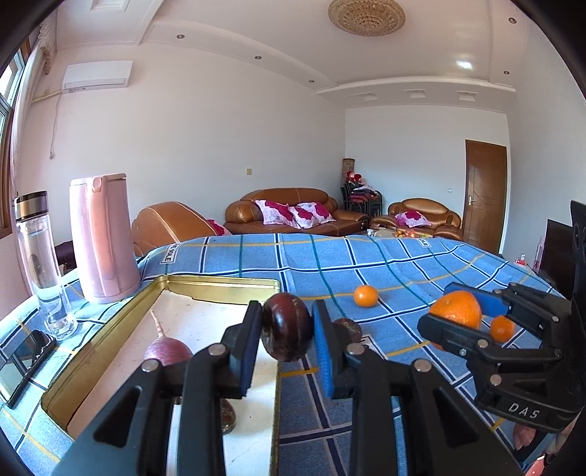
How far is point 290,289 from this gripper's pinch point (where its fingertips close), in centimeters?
24.7

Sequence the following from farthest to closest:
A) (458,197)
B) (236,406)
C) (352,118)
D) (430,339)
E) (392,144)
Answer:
1. (352,118)
2. (392,144)
3. (458,197)
4. (236,406)
5. (430,339)

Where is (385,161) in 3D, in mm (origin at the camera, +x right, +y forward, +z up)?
(1935, 3852, 1744)

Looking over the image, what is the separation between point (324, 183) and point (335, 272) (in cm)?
393.2

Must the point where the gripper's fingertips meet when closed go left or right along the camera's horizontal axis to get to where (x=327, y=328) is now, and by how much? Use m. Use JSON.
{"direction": "right", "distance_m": 0.018}

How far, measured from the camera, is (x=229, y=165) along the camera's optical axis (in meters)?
2.648

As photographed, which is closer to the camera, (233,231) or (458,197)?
(233,231)

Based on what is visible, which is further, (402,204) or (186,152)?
(402,204)

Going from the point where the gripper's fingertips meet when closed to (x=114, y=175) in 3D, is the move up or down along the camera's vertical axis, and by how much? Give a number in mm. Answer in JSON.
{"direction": "up", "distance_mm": 162}

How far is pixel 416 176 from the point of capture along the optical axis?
352.2cm

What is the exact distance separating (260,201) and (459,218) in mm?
3232

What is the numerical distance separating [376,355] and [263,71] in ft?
12.111

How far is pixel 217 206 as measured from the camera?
2.658 metres

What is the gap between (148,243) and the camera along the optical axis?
1.423m

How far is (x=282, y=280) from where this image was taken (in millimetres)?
396

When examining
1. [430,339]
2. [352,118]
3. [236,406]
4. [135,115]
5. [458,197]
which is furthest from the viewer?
[352,118]

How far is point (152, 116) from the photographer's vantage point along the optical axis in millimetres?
1765

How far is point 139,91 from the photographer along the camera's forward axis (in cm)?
153.9

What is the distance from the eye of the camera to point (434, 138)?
3.107 metres

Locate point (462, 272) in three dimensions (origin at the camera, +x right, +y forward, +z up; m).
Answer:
(0.413, 0.407, -0.053)

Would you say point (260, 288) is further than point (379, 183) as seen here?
No

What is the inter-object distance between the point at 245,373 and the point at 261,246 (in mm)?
405

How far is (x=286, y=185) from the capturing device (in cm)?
340.7

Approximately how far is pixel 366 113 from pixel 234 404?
506.4 cm

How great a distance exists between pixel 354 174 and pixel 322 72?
2.053 metres

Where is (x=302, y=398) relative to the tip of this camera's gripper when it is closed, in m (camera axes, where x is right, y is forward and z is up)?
(0.015, 0.045, -0.104)

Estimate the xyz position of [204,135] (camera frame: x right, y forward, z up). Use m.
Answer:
(-0.977, 2.291, 1.372)
